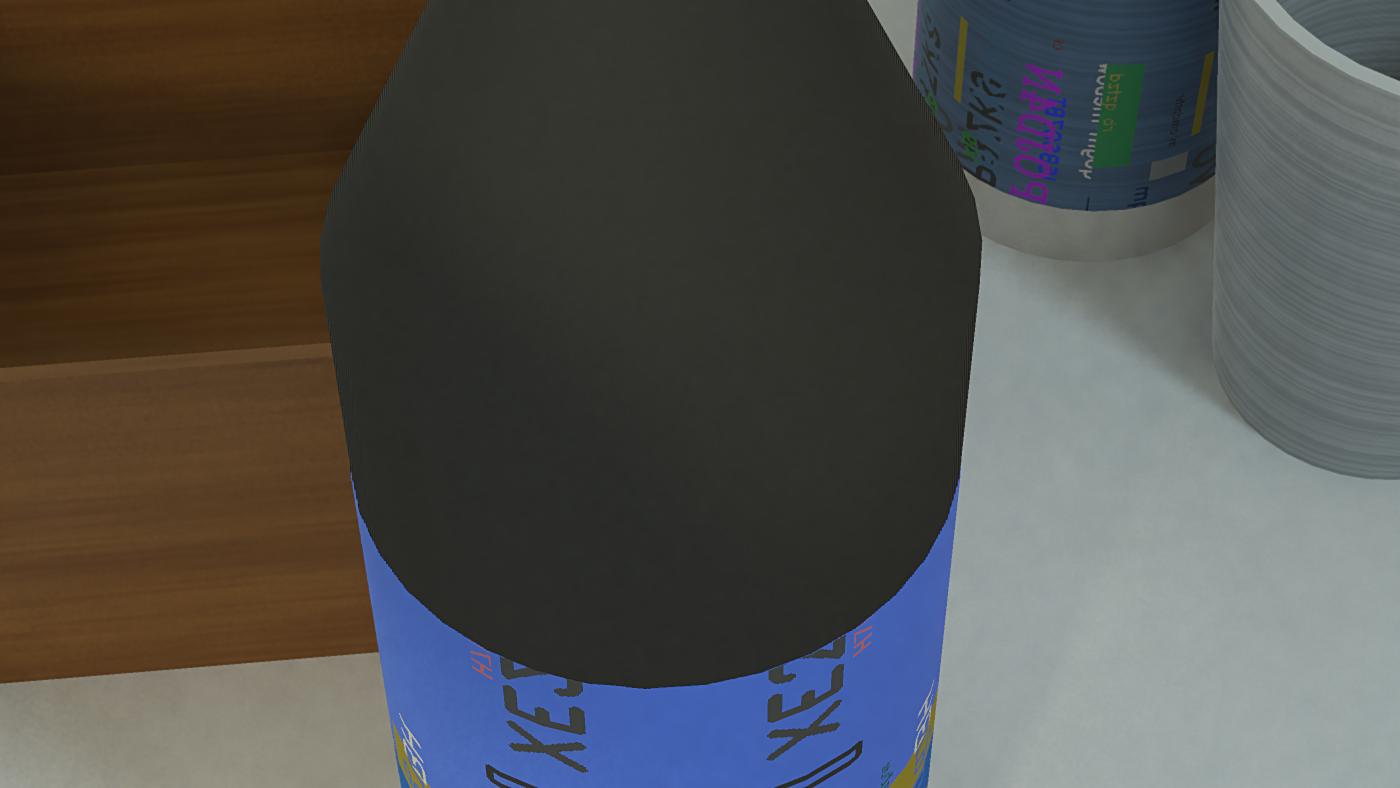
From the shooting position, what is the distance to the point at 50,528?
19.27 inches

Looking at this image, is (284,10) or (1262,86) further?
(284,10)

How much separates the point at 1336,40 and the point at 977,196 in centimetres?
7.7

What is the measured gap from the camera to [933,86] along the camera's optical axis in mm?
575

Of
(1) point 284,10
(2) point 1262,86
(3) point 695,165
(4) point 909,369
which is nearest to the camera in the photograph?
(3) point 695,165

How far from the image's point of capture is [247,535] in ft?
1.63

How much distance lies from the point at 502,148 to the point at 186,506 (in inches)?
7.99

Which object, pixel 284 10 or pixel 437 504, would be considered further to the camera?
pixel 284 10

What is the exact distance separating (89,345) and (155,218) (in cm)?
3.4

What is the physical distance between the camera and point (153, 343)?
22.37 inches

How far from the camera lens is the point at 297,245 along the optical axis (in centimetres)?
58.4

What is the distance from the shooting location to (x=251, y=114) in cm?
59.0

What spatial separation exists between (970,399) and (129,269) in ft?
0.55

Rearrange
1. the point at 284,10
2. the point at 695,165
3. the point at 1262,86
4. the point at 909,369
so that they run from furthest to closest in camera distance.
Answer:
the point at 284,10, the point at 1262,86, the point at 909,369, the point at 695,165

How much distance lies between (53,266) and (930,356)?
0.30m

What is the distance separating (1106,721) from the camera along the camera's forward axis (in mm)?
517

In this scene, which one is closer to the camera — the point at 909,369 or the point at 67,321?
the point at 909,369

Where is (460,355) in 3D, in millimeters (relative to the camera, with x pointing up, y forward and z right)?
(4, 314, -25)

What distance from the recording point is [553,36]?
29.3cm

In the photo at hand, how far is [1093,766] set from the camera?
0.51 m

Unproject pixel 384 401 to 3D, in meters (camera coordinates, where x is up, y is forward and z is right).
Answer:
(-0.001, 0.324, -0.035)

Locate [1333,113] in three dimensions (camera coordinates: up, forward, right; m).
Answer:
(0.045, 0.472, 0.101)

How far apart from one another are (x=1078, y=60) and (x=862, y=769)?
20.4 cm
